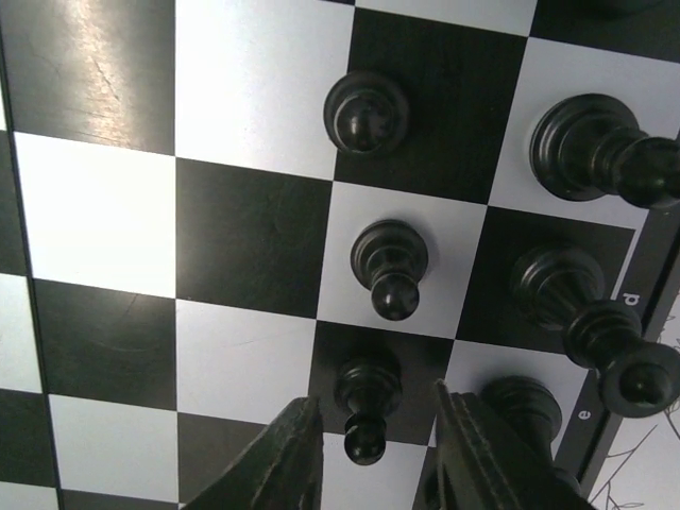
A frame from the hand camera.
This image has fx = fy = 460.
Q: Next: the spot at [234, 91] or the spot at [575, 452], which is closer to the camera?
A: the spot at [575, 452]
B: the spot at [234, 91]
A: B
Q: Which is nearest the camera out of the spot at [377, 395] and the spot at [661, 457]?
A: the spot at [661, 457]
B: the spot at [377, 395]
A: B
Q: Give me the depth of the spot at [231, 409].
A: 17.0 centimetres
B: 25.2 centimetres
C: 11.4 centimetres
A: C
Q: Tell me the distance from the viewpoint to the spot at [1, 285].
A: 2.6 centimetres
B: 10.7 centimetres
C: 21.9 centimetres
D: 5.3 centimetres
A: B
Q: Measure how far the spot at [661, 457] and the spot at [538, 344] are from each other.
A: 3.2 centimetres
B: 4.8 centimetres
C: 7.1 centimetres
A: C
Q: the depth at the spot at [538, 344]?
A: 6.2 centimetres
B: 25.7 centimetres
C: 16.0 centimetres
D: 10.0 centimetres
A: D
